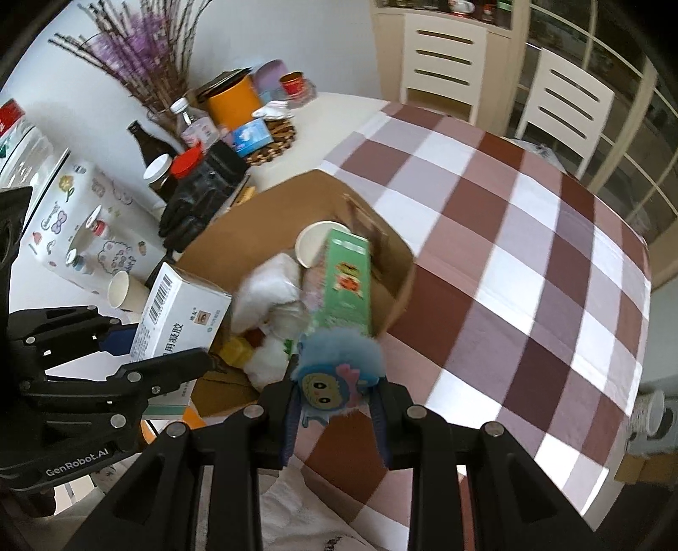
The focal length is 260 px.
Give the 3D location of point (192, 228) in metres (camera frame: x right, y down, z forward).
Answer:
(-0.262, -0.122, 0.427)

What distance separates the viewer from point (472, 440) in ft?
0.213

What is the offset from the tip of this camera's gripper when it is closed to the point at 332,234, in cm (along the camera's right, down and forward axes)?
(-0.1, -9.2, 10.9)

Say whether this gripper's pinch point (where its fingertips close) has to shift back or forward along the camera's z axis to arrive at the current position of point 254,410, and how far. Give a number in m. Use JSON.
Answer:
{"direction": "back", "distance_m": 0.052}

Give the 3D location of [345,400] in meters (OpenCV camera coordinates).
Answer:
(0.005, 0.044, 0.103)

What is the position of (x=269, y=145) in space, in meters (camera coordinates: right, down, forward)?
(-0.142, -0.331, 0.504)

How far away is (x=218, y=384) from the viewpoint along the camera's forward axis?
0.252 meters

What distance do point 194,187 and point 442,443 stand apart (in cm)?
50.4

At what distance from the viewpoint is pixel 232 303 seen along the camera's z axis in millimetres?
282

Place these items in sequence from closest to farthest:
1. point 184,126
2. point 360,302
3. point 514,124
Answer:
point 360,302 < point 184,126 < point 514,124

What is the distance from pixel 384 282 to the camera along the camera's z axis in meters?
0.323

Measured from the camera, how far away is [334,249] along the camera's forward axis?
0.752ft

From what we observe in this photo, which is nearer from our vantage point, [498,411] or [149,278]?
[498,411]

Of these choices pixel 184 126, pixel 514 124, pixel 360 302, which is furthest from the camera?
pixel 514 124

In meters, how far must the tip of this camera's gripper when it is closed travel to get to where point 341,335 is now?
0.032

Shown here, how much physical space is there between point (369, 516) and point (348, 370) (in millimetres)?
307

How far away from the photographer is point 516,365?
278 mm

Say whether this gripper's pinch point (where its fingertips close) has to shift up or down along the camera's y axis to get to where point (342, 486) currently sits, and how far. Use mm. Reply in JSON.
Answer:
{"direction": "down", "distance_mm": 213}

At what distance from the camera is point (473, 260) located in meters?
0.342

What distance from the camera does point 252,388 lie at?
30.6 centimetres

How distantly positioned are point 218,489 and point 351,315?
0.533 feet

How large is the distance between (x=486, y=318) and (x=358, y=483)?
0.276 metres

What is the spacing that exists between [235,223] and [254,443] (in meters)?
0.245

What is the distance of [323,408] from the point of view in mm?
108

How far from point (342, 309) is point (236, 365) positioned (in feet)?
0.565

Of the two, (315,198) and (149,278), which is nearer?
(315,198)

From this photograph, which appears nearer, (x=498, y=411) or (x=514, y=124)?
(x=498, y=411)
